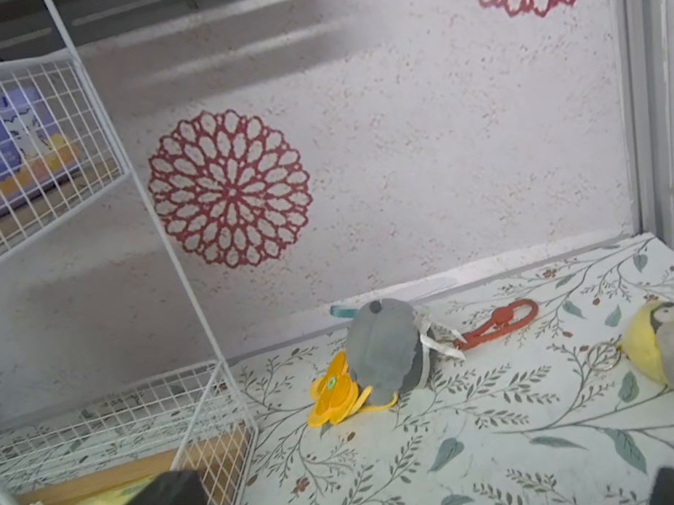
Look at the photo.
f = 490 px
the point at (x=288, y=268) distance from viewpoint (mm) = 598
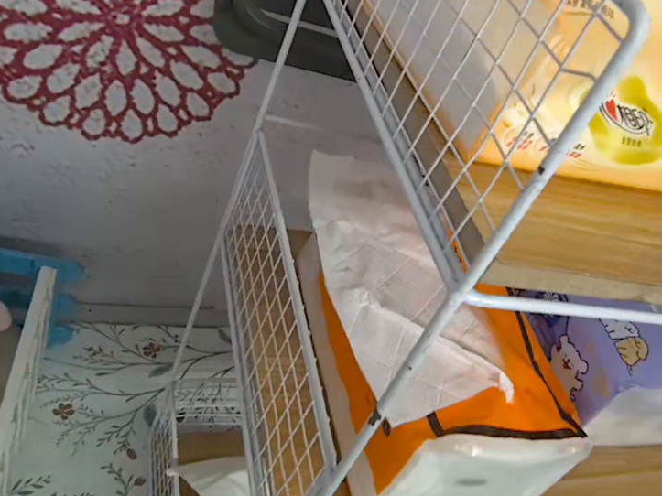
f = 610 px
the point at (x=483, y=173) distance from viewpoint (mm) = 178
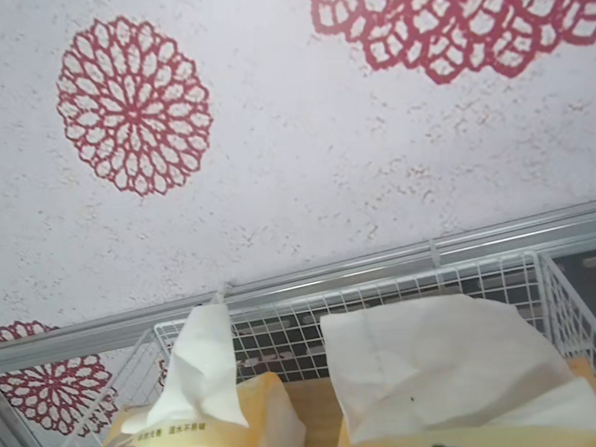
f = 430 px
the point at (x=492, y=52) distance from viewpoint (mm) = 379
